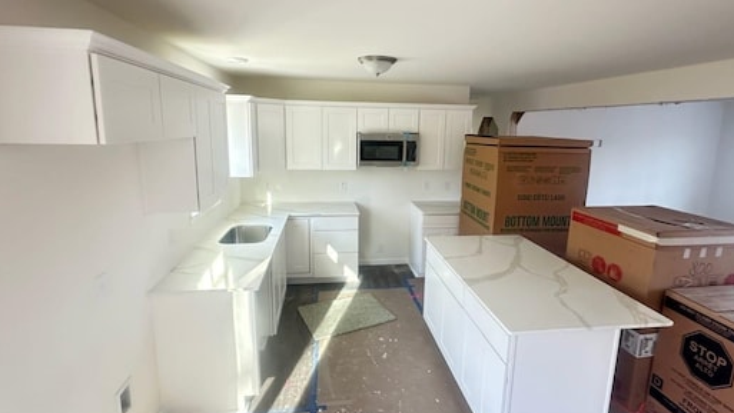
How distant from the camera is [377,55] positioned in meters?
2.48

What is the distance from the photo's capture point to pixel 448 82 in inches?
158

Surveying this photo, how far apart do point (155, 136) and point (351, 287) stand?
9.72 ft

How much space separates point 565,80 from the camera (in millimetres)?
3488

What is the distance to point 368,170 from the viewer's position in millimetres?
4517

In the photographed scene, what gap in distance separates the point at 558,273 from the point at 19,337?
104 inches

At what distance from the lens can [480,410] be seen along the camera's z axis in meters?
2.03

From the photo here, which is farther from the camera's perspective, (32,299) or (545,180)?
(545,180)

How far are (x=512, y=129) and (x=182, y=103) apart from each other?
439 cm

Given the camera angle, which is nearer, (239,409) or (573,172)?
(239,409)

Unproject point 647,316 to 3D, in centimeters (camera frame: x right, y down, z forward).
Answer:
(141, 55, 172)

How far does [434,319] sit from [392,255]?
191 cm

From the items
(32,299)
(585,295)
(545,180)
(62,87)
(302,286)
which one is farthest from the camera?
(302,286)

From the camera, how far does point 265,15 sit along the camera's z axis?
1619 mm

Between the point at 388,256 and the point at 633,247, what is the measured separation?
9.82ft

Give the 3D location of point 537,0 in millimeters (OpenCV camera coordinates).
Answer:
(668, -807, 1291)

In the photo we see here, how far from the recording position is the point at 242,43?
2243 mm

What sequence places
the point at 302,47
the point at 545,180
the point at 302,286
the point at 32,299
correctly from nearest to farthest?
1. the point at 32,299
2. the point at 302,47
3. the point at 545,180
4. the point at 302,286

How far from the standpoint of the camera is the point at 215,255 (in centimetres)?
277

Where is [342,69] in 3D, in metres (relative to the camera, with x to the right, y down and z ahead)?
(-0.23, -1.32, 3.25)

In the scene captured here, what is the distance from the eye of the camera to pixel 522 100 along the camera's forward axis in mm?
4594

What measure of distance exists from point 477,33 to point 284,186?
3191 millimetres
